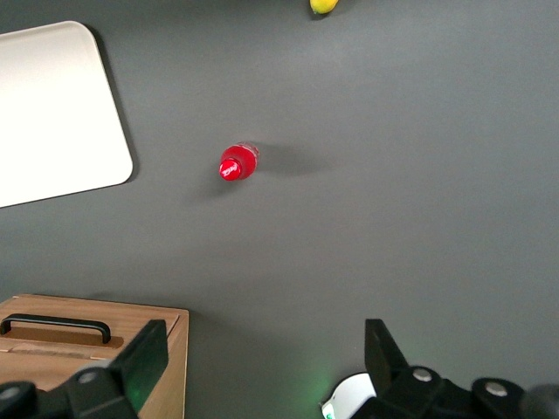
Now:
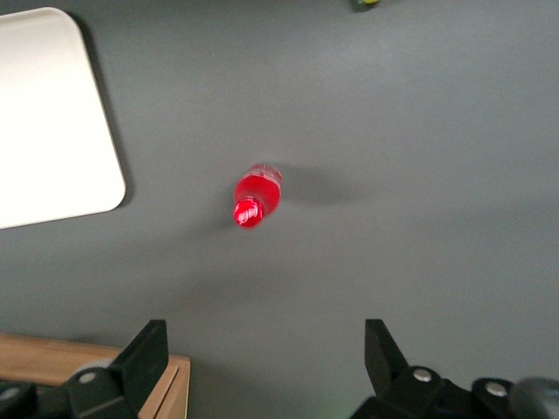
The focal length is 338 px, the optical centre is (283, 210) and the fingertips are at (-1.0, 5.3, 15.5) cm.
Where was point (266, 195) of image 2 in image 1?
[244, 159]
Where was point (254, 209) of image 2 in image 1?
[234, 166]
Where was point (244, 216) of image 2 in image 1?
[226, 171]
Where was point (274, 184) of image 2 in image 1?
[251, 153]
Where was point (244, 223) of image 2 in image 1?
[227, 176]
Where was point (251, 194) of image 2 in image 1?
[232, 157]
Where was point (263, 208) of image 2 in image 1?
[241, 167]
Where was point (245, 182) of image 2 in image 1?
[228, 150]
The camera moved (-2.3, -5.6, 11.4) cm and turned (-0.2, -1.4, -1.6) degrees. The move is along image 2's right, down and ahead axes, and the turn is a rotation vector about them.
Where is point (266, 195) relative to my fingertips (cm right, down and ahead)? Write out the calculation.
In image 1: (244, 159)
Lens distortion: small
With the camera's turn undone = (244, 159) rotated by (0.2, 1.4, 1.6) degrees = (254, 157)
Parallax in y = 157 - 195 = -38 px
Pixels from centre = 157 - 210 = -53 px
Depth = (focal length · move down - pixels from centre · move ahead) / parallax = (338 · (-5.6) - (-53) · 11.4) / (-38) = (-1892.8 - (-604.2)) / (-38) = -1288.6 / (-38) = 33.9 cm
Right of the camera = (x - centre x) · depth / focal length = (266 - 283) · 33.9 / 338 = -1.7 cm
Down from the camera = (y - centre y) · depth / focal length = (195 - 210) · 33.9 / 338 = -1.5 cm
Offset = (right, down, depth) - fingertips = (-1.7, -1.5, 33.9) - (-1.0, 5.3, 15.5) = (-0.7, -6.8, 18.4) cm
Would closing now pinch that exact spot? no
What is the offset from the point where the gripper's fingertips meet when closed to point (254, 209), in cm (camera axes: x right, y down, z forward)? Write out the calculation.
In image 1: (234, 166)
Lens distortion: small
With the camera's turn undone = (234, 166) rotated by (0.2, 1.4, 1.6) degrees = (244, 164)
Parallax in y = 164 - 209 = -45 px
Pixels from centre = 164 - 210 = -46 px
Depth = (focal length · move down - pixels from centre · move ahead) / parallax = (338 · (-5.6) - (-46) · 11.4) / (-45) = (-1892.8 - (-524.4)) / (-45) = -1368.4 / (-45) = 30.4 cm
Right of the camera = (x - centre x) · depth / focal length = (254 - 283) · 30.4 / 338 = -2.6 cm
Down from the camera = (y - centre y) · depth / focal length = (209 - 210) · 30.4 / 338 = -0.1 cm
Offset = (right, down, depth) - fingertips = (-2.6, -0.1, 30.4) - (-1.0, 5.3, 15.5) = (-1.6, -5.4, 14.9) cm
Would closing now pinch that exact spot? no
